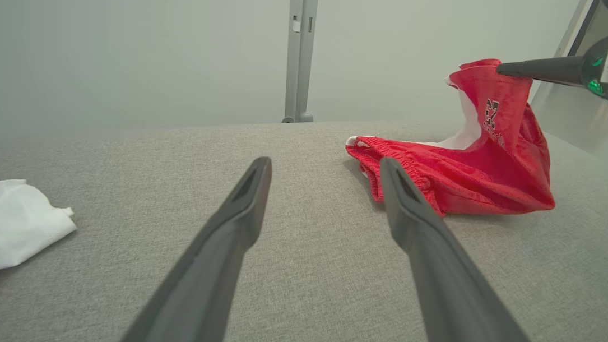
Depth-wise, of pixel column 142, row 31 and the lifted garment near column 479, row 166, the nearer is the lifted garment near column 479, row 166.
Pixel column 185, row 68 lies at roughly 64 cm from the camera.
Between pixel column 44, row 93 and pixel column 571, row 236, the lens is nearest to pixel column 571, row 236.
